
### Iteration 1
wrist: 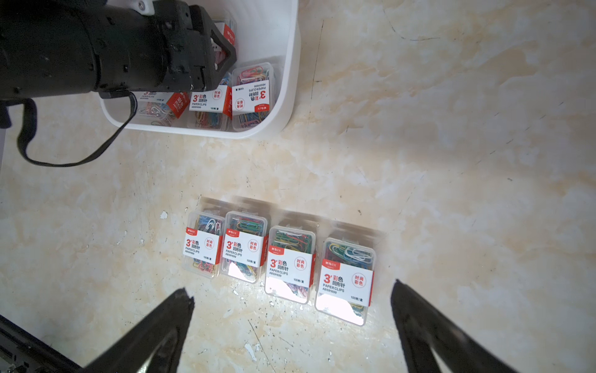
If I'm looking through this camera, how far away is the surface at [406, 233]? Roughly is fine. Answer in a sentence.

That's 8 inches.

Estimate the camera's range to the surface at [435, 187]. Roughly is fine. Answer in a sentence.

It's 8 inches away.

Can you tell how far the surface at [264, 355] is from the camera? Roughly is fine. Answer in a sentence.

It's 10 inches away.

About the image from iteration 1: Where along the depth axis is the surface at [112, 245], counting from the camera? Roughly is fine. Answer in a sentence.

Its depth is about 13 inches.


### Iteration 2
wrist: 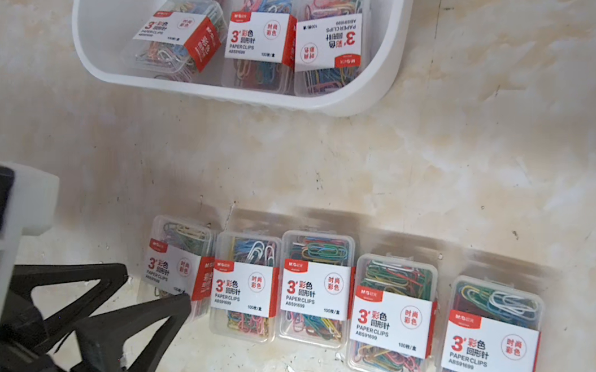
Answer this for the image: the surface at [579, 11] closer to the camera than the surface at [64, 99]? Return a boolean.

true

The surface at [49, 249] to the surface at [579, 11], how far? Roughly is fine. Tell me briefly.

Around 19 inches, point to point.

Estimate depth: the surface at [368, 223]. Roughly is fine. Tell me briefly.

10 inches, roughly.


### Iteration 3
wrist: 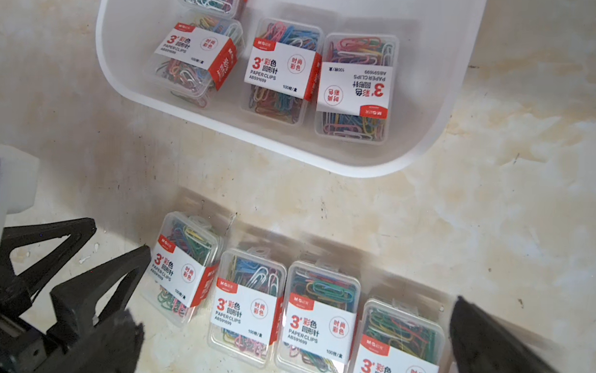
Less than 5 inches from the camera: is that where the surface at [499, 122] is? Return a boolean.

false

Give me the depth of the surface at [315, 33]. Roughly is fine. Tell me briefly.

Close to 9 inches.

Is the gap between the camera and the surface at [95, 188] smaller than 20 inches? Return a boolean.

true


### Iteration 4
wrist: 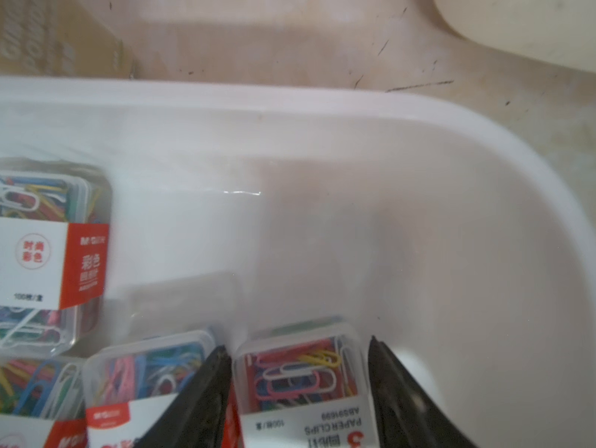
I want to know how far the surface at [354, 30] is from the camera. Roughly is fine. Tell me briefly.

5 inches, roughly.


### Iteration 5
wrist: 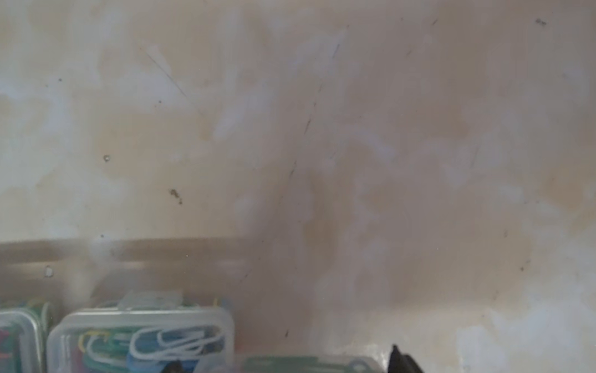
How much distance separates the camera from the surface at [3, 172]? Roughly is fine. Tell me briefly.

Around 5 inches.

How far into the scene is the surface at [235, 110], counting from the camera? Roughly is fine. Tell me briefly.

About 5 inches.

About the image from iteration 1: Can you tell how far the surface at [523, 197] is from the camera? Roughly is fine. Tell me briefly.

About 7 inches.

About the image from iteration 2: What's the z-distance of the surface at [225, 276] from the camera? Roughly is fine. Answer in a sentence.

I'd estimate 11 inches.

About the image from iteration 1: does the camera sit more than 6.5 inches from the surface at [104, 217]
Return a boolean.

true

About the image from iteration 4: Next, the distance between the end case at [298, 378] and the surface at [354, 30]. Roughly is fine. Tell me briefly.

roughly 6 inches

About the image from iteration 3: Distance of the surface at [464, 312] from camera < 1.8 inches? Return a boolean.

false

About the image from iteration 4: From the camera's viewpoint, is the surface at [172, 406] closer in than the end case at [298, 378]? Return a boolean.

true

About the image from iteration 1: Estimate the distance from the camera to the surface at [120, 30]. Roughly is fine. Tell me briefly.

Roughly 6 inches from the viewpoint.

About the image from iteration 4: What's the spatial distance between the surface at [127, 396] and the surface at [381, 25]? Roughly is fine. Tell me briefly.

Just about 8 inches.

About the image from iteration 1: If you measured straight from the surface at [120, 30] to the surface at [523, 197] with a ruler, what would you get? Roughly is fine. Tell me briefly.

About 14 inches, straight-line.

